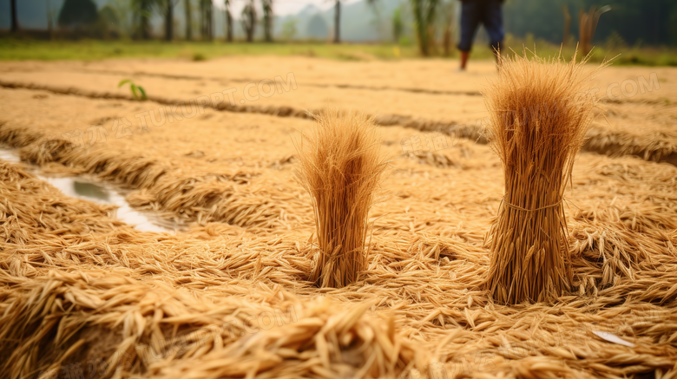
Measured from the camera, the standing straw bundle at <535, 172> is 1.47 m away.
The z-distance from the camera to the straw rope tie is 1.49 m.
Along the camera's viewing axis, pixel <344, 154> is 1.50 m out.
